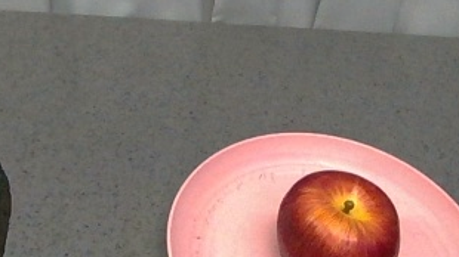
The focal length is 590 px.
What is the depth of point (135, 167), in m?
0.505
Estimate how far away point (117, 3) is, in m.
0.727
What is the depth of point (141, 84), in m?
0.609
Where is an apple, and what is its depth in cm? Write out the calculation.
Position in the image: (336, 222)
Opposite edges: (277, 237), (399, 237)
Size in pixels = 399 - 277 = 122 px
Real size ≈ 7.6 cm
Depth = focal length * real size / size in pixels = 590 * 7.6 / 122 = 36.8 cm
